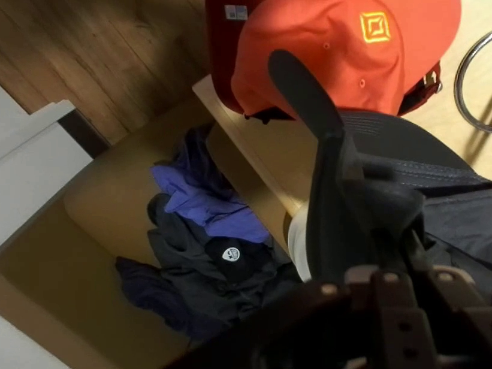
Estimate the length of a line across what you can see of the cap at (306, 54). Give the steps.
Real span ~ 26.6 cm
Edges: (210, 54), (442, 54)
Span in the image = 442 - 210 = 232 px
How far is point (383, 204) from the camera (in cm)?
17.7
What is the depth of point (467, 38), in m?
0.508
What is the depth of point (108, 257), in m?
1.151
